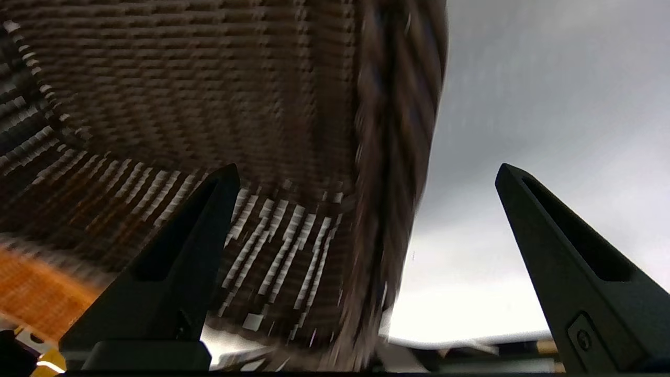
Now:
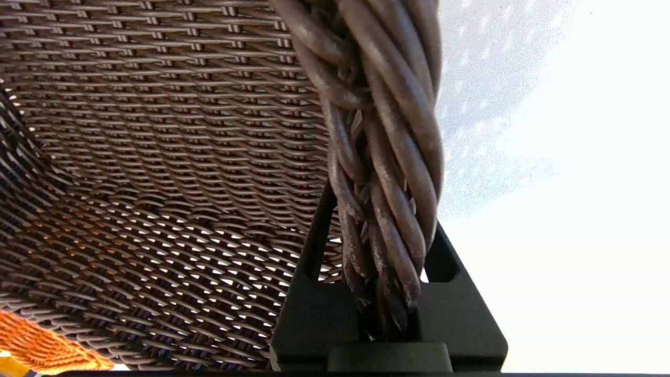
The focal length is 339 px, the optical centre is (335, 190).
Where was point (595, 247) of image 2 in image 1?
[605, 212]
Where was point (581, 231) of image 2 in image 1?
[590, 196]
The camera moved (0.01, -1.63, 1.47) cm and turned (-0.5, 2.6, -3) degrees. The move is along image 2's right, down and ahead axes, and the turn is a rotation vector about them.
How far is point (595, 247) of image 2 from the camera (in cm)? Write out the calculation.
Same point in image 1: (605, 212)
Lens distortion: small
Without the rotation = (605, 212) rotated by (0.5, -2.6, 3) degrees = (579, 222)
Shift in y = 222 - 247 = -25 px
Pixels from centre = 222 - 190 = 32 px
Depth = (focal length * move down - pixels from centre * move ahead) / shift = (339 * (-1.63) - 32 * 1.47) / (-25) = (-552.57 - 47.04) / (-25) = -599.61 / (-25) = 24.0 cm
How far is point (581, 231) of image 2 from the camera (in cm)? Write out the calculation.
Same point in image 1: (590, 196)
Lens distortion: small
Without the rotation = (590, 196) rotated by (0.5, -2.6, 3) degrees = (566, 205)
Shift in y = 205 - 231 = -26 px
Pixels from centre = 205 - 190 = 15 px
Depth = (focal length * move down - pixels from centre * move ahead) / shift = (339 * (-1.63) - 15 * 1.47) / (-26) = (-552.57 - 22.05) / (-26) = -574.62 / (-26) = 22.1 cm
